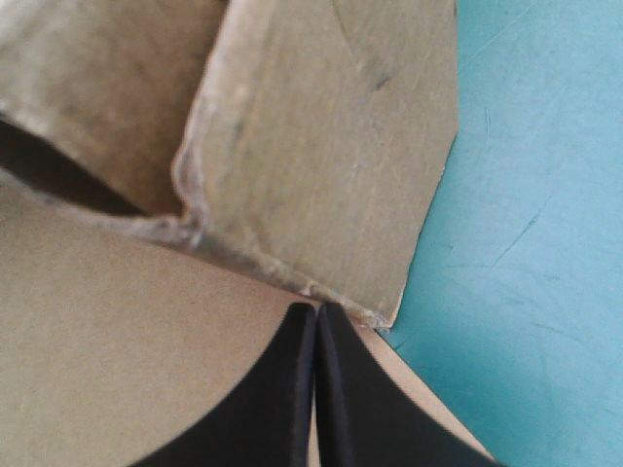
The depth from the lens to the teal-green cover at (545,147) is 21.9 cm.
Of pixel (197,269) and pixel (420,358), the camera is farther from pixel (197,269).
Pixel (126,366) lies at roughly 25.0 cm from the camera.
